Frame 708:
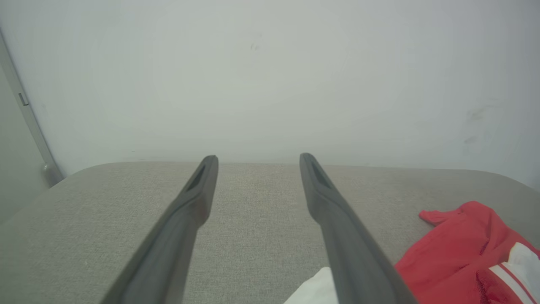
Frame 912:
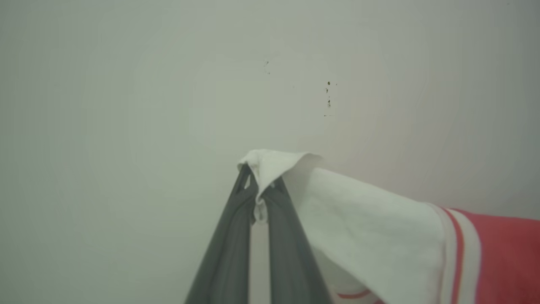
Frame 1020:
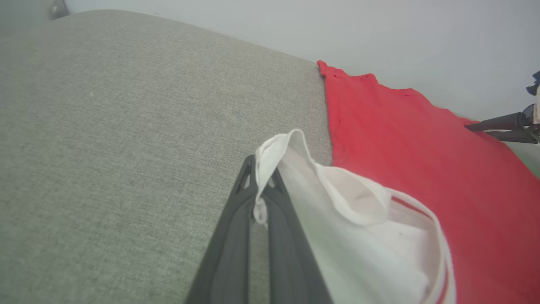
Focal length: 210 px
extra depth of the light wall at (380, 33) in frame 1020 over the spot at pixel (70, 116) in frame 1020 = 31.5 centimeters.
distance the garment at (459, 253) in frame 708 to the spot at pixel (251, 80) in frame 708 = 53.6 centimeters.
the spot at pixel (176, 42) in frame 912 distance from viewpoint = 21.3 centimeters.
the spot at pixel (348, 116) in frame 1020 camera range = 25.3 centimeters.
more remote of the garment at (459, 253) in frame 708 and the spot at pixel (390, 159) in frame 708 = The spot at pixel (390, 159) in frame 708.
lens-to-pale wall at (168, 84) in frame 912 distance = 21.3 centimeters.
